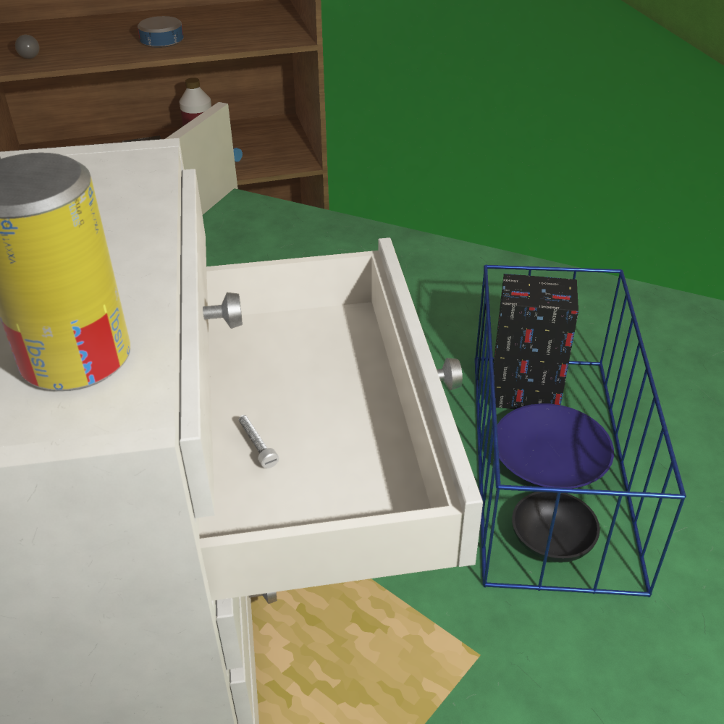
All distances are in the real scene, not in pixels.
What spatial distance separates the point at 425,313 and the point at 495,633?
1.850 feet

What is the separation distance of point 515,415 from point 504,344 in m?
0.097

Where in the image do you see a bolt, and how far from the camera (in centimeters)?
(265, 452), 67.7 centimeters

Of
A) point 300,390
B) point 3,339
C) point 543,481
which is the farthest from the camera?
point 543,481

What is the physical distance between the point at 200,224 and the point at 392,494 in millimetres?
285

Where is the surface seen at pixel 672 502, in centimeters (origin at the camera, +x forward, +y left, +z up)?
(102.3, -37.4, -16.9)

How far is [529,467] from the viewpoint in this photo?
1.064 meters

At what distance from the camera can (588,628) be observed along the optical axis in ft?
2.927

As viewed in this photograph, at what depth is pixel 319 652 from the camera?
873mm

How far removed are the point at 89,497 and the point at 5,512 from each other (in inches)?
1.82

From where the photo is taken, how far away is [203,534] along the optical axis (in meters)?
0.633

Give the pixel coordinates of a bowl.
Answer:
(567,528)

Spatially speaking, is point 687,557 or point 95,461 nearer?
point 95,461

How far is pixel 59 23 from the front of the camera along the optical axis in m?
1.758

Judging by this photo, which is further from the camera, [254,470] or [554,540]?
[554,540]

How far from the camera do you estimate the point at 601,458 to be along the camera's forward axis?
105.9 centimetres

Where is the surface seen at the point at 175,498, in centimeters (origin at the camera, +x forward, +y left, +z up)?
(48.5, 10.6, -7.8)

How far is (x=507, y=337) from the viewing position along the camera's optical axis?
1.076m

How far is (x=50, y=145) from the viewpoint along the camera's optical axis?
192.3 centimetres
